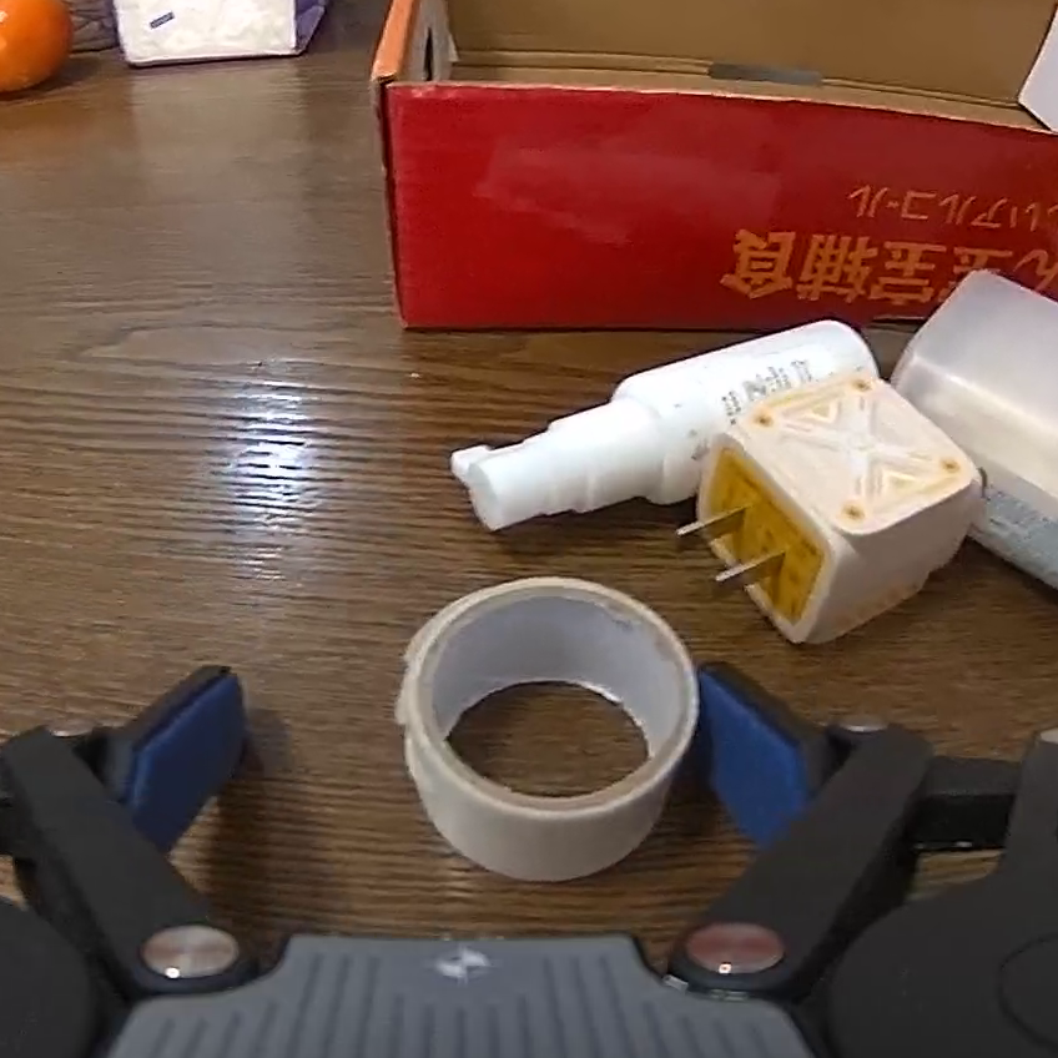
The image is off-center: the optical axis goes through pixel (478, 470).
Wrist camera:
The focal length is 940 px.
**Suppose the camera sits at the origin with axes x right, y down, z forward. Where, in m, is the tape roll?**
(0.013, 0.030, 0.157)

